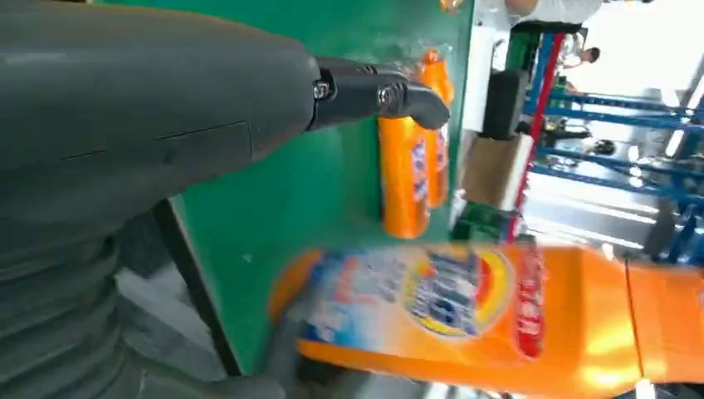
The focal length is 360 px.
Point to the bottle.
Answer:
(498, 316)

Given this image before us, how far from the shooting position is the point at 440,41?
69.7 cm

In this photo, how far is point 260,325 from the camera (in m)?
0.43
